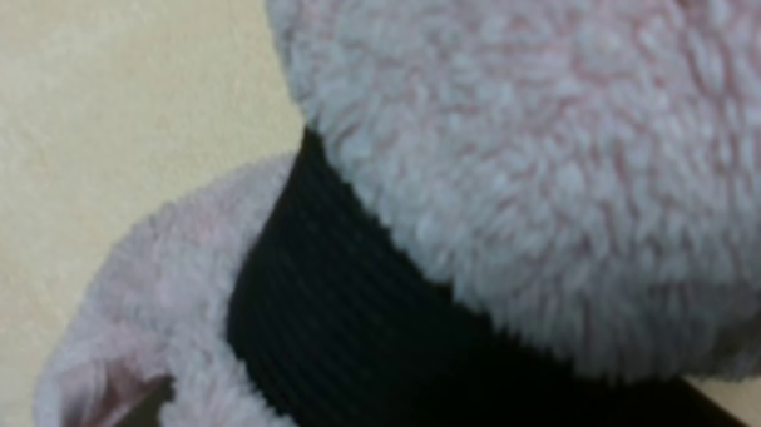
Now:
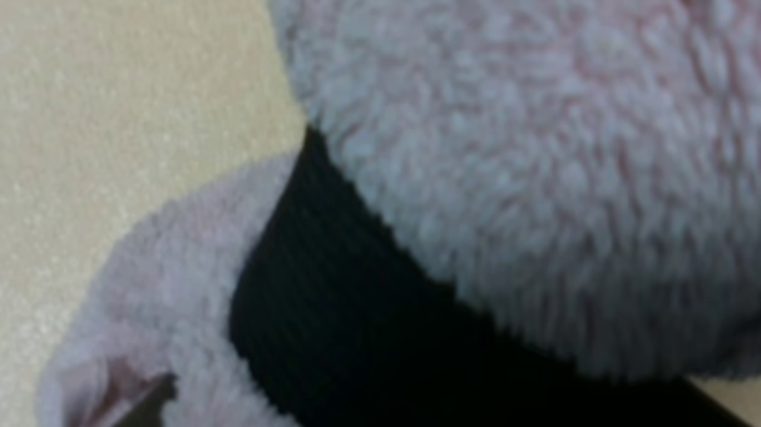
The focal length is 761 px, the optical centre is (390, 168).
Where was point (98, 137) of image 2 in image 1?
[272, 128]
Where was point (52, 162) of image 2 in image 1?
[236, 150]
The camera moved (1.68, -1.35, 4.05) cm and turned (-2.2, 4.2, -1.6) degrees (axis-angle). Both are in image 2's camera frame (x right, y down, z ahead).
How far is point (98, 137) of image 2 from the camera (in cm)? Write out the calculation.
In image 1: (272, 128)
Lens distortion: small
Corrected for the turn = (272, 128) rotated by (2.2, -4.2, 1.6) degrees = (215, 94)
Disparity in x = 215 - 98 = 117 px
Pixels from centre = 215 - 390 = -175 px
Depth = (focal length * move right - pixels from centre * move ahead) / disparity = (761 * 1.68 - (-175) * 4.05) / 117 = (1278.48 - (-708.75)) / 117 = 1987.23 / 117 = 17.0 cm
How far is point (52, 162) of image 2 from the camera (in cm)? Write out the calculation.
In image 1: (236, 150)
Lens distortion: small
Corrected for the turn = (236, 150) rotated by (2.2, -4.2, 1.6) degrees = (178, 115)
Disparity in x = 178 - 52 = 126 px
Pixels from centre = 178 - 390 = -212 px
Depth = (focal length * move right - pixels from centre * move ahead) / disparity = (761 * 1.68 - (-212) * 4.05) / 126 = (1278.48 - (-858.6)) / 126 = 2137.08 / 126 = 17.0 cm
